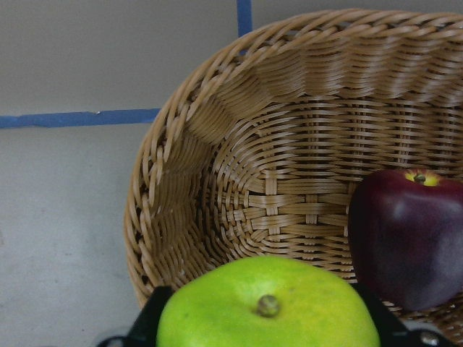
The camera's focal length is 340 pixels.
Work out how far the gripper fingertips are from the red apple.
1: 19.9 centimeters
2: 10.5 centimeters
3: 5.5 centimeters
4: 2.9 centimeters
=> 2
